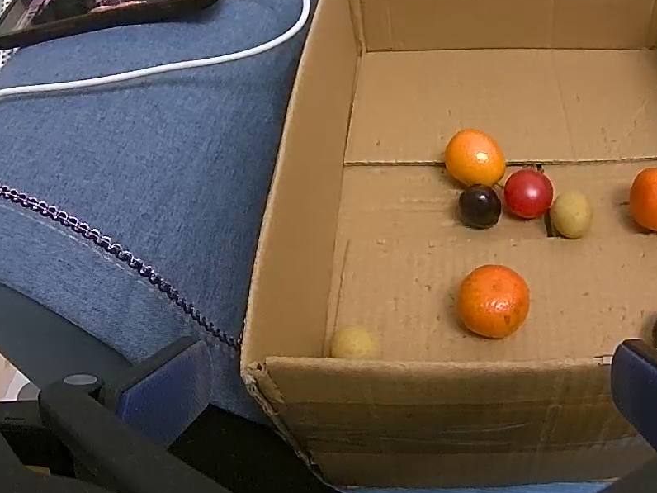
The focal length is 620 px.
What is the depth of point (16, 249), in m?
0.23
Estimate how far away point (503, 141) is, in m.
0.43
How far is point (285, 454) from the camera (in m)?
0.27
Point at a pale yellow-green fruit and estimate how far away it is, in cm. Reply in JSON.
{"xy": [570, 215], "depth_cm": 36.2}
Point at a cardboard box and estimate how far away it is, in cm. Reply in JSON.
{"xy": [564, 413], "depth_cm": 22.9}
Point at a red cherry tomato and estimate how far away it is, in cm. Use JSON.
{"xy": [529, 194], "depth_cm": 37.5}
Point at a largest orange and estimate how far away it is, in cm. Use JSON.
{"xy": [494, 301], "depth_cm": 30.8}
